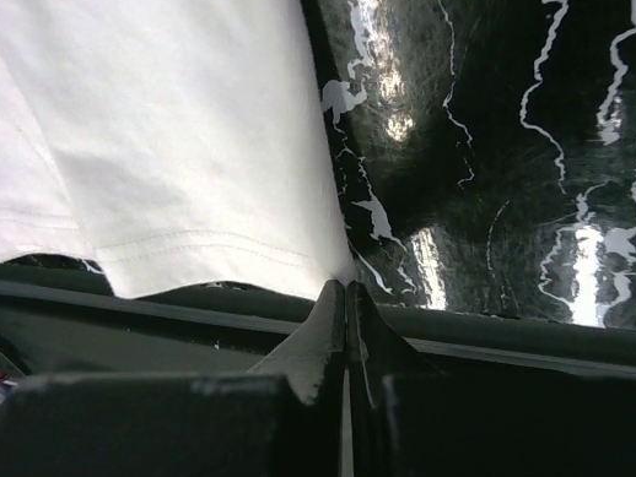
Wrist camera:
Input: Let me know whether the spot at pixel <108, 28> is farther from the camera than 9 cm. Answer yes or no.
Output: Yes
